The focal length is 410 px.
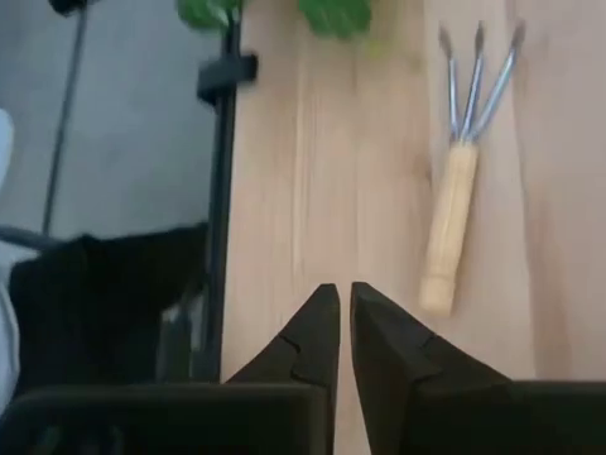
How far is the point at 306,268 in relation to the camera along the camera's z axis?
0.267m

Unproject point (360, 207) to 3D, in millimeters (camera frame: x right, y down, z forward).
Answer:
(36, -12, 256)

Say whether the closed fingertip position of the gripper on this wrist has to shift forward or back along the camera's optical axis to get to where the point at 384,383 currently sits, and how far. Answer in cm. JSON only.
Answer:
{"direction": "back", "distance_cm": 3.9}

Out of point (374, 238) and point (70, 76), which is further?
point (70, 76)

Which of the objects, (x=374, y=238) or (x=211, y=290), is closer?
(x=374, y=238)

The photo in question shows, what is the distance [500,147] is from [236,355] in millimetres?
211

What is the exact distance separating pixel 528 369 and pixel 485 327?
0.086 feet

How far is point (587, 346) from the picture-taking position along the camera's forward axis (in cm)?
18.5

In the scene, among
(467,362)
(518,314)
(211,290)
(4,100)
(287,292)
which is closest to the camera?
(467,362)

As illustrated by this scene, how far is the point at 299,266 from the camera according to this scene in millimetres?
269

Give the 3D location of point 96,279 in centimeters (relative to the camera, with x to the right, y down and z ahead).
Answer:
(-34.8, 8.9, 69.0)

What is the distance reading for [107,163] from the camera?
5.936ft

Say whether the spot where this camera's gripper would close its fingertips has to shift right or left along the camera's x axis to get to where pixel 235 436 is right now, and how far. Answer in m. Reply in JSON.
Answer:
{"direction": "left", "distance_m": 0.017}

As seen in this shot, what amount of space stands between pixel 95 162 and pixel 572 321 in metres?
2.011

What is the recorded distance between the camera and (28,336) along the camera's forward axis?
0.659 metres

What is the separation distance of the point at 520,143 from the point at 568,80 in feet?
0.128

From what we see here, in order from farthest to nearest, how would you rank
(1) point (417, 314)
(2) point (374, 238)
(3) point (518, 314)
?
1. (2) point (374, 238)
2. (1) point (417, 314)
3. (3) point (518, 314)

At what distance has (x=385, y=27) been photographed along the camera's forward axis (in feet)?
0.890

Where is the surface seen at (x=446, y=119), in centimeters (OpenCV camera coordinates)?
(8.4, -6.3, 23.9)

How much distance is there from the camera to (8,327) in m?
0.657

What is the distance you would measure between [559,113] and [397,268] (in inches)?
4.61

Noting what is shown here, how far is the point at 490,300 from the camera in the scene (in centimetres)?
20.9

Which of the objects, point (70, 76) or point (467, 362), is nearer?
point (467, 362)

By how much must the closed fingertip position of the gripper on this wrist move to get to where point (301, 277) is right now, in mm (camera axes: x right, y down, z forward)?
(-12, 13, 159)

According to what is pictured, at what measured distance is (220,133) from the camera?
0.331 metres

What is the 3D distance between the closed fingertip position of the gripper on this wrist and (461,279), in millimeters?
132

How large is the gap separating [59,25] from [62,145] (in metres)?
0.812
